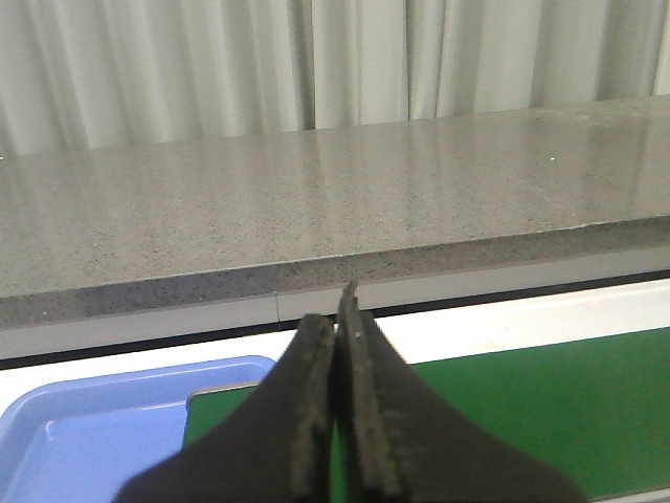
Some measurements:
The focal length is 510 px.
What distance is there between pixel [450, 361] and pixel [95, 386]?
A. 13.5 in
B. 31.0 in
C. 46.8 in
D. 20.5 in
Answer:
A.
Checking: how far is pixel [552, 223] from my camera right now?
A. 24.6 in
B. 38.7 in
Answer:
A.
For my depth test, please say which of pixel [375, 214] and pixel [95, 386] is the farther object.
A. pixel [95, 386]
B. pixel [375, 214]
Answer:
B.
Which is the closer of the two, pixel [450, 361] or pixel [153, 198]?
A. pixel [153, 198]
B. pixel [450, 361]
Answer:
B.
